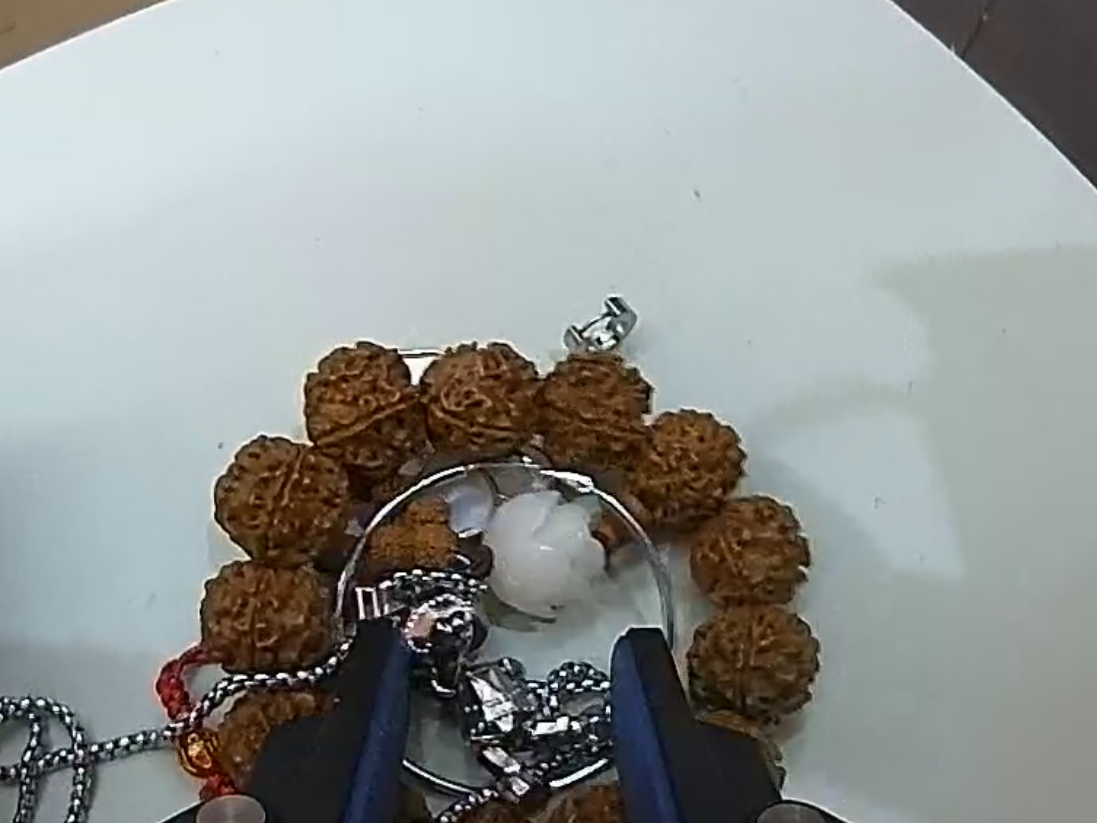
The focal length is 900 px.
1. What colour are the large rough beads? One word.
Brown
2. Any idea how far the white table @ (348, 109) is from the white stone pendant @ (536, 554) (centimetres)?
Roughly 11.3 cm
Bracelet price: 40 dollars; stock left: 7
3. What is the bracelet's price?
40 dollars
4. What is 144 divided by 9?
It is 16
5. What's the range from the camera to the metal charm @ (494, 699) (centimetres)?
Roughly 12.0 cm
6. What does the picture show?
A gripper is over a pile of jewellery on a white surface, including a string of rough brown beads, a silver chain and a silver ring-shaped band.
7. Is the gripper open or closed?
The gripper is open.
